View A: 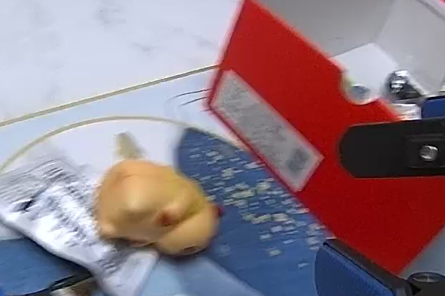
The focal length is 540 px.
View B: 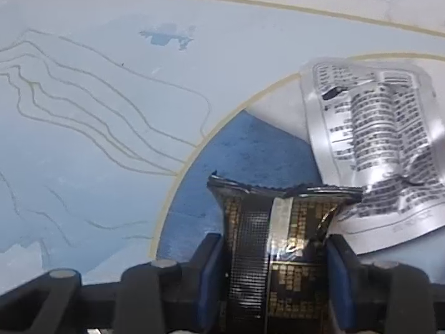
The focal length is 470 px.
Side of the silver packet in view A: left.
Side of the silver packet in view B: right.
